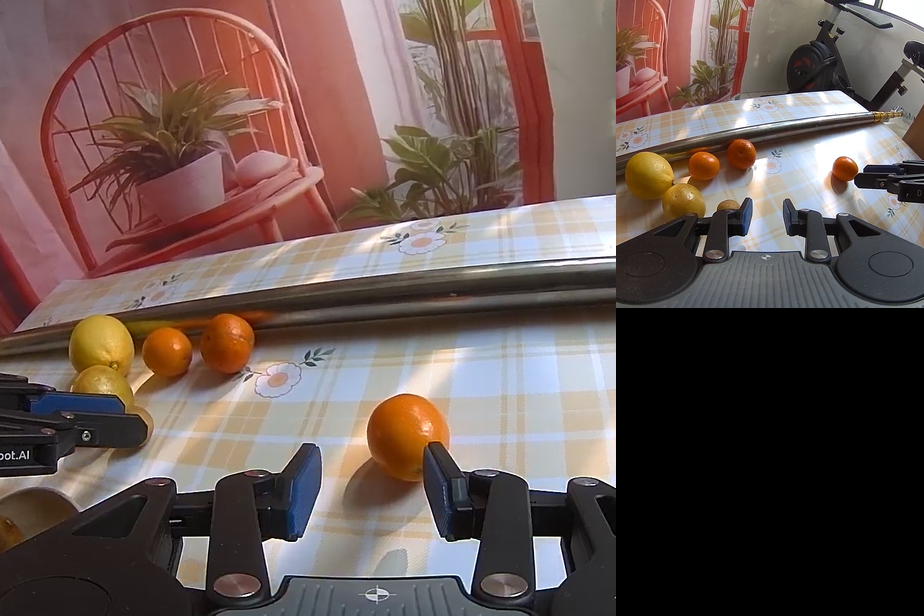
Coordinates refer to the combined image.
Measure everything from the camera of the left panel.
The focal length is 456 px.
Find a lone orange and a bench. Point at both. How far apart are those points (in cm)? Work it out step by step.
Lone orange: pixel (408, 437), depth ≈ 18.2 cm
Bench: pixel (606, 408), depth ≈ 19.5 cm
Difference across the image ≈ 9.7 cm
Depth difference = 19.5 - 18.2 = 1.3 cm
Total distance = √(difference across the image² + depth difference²) = √(9.7² + 1.3²) = 9.8 cm
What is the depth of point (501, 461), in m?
0.193
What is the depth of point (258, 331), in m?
0.311
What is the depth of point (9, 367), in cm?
41.8
